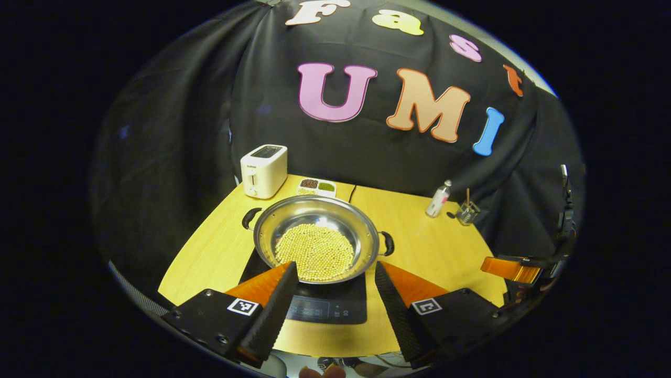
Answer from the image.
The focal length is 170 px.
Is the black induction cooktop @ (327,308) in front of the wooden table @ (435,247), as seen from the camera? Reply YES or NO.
YES
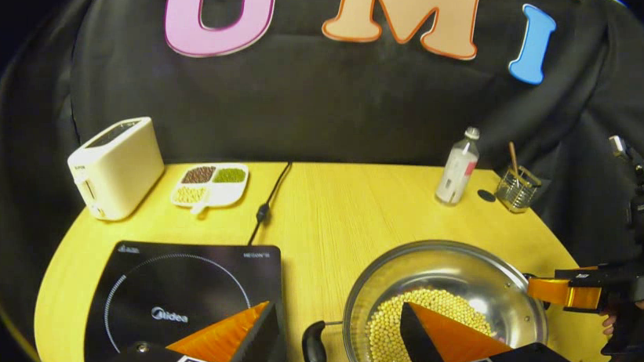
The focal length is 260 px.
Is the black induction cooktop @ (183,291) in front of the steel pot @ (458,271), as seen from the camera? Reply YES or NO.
YES
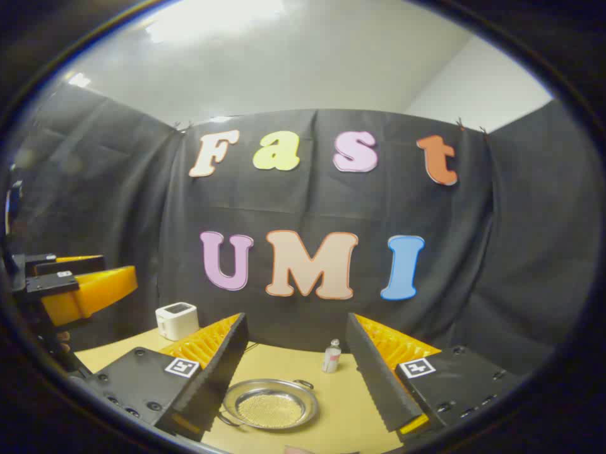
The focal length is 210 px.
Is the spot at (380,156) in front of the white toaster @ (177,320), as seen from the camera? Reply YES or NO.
NO
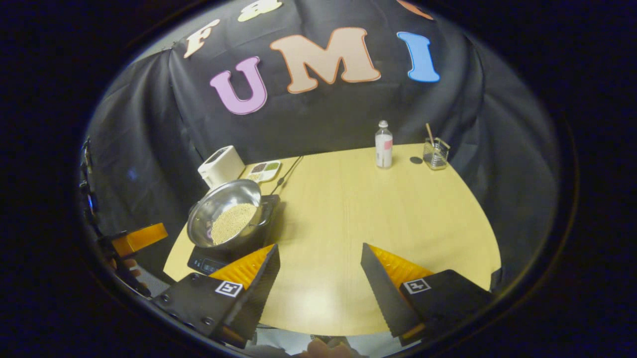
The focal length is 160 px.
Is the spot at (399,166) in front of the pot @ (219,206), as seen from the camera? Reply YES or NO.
NO
